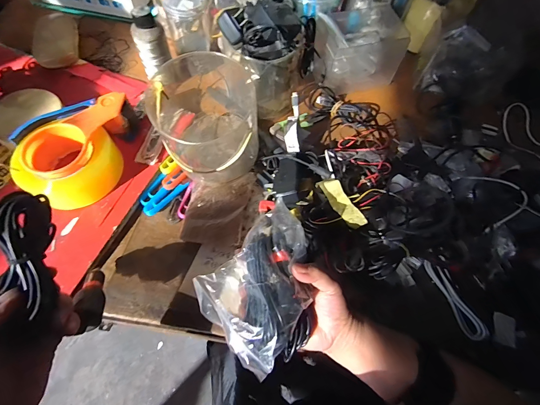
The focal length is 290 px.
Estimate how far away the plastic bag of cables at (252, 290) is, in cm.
28.6
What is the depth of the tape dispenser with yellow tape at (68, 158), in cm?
40.3
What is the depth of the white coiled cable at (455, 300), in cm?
37.0
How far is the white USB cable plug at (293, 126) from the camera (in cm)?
44.1
